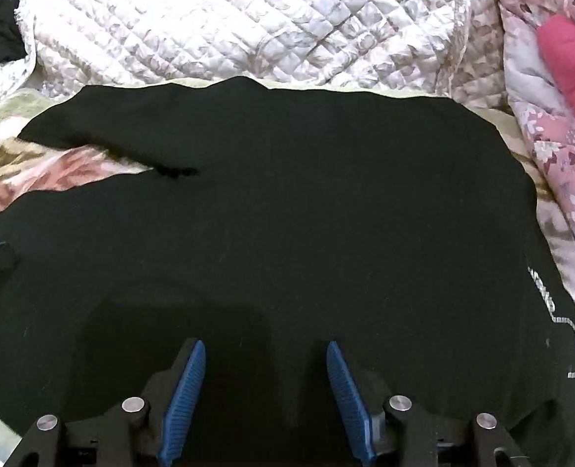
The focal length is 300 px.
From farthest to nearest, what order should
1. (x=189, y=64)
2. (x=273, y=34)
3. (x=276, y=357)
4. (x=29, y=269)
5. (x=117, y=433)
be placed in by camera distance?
(x=189, y=64) → (x=273, y=34) → (x=29, y=269) → (x=276, y=357) → (x=117, y=433)

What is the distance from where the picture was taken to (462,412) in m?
0.10

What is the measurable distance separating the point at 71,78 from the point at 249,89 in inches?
16.03

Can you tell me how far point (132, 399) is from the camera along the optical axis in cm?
6.9

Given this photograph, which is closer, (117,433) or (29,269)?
(117,433)

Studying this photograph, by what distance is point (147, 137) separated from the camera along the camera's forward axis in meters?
0.24

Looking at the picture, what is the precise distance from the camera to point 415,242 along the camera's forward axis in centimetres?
16.2

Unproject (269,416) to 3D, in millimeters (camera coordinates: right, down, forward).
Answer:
(-7, 75, 109)

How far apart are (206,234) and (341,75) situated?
1.150 feet

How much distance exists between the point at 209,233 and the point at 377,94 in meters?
0.24

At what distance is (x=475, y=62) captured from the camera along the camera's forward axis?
0.34m

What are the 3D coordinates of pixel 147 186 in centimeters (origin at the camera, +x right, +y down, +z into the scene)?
(-10.5, -3.8, 21.2)

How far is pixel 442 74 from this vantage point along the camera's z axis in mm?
373

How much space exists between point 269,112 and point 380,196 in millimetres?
145

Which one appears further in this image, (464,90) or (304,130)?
(464,90)

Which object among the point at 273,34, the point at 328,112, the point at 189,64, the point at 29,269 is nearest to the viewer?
the point at 29,269

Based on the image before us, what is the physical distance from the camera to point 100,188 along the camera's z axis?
21.7 centimetres

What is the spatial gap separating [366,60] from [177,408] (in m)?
0.46

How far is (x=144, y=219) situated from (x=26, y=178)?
253 mm

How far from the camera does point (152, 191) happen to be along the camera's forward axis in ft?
0.68

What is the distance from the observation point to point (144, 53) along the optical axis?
0.40m

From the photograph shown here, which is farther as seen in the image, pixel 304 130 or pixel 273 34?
pixel 273 34

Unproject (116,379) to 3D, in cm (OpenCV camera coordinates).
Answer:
(-8.2, 6.9, 11.6)
